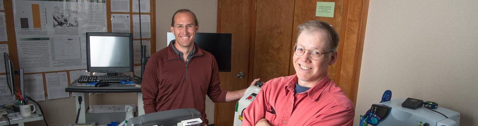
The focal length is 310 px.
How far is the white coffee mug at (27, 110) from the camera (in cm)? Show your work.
Edge pixels: (19, 109), (36, 109)
Physical size ≈ 13.2 cm
Size in pixels = 36 - 19 = 17 px
Depth = focal length × physical size / size in pixels = 310 × 13.2 / 17 = 240.7 cm
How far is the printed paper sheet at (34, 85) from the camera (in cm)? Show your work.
Edge pixels: (37, 73), (37, 101)
Physical size ≈ 25.6 cm
Size in pixels = 101 - 73 = 28 px
Depth = focal length × physical size / size in pixels = 310 × 25.6 / 28 = 283.4 cm
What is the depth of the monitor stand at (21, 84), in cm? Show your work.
Edge pixels: (19, 68), (21, 98)
Physical size ≈ 25.0 cm
Size in pixels = √((21 - 19)² + (98 - 68)²) = 30 px
Depth = focal length × physical size / size in pixels = 310 × 25.0 / 30 = 258.3 cm
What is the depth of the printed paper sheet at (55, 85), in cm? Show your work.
Edge pixels: (56, 72), (59, 98)
Physical size ≈ 25.6 cm
Size in pixels = √((59 - 56)² + (98 - 72)²) = 26 px
Depth = focal length × physical size / size in pixels = 310 × 25.6 / 26 = 305.2 cm
